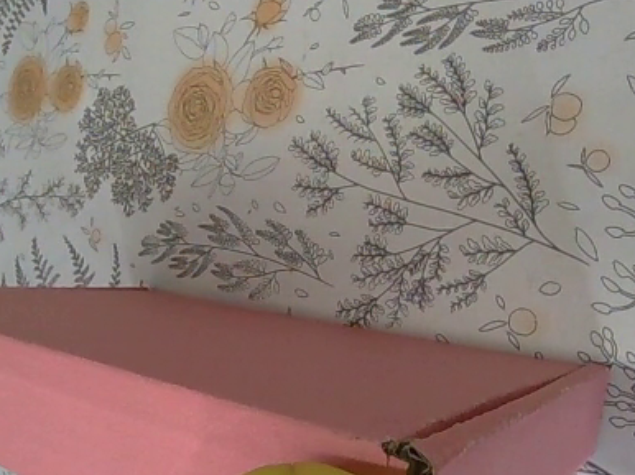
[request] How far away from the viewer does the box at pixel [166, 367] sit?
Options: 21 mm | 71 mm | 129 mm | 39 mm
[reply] 129 mm
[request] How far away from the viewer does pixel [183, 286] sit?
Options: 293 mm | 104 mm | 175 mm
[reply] 293 mm
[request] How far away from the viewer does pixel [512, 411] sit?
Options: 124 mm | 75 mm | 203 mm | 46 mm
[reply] 124 mm
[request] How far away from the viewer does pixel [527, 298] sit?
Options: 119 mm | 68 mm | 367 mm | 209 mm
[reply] 209 mm
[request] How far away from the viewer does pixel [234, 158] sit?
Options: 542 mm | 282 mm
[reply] 282 mm
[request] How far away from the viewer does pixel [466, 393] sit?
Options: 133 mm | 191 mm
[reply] 133 mm
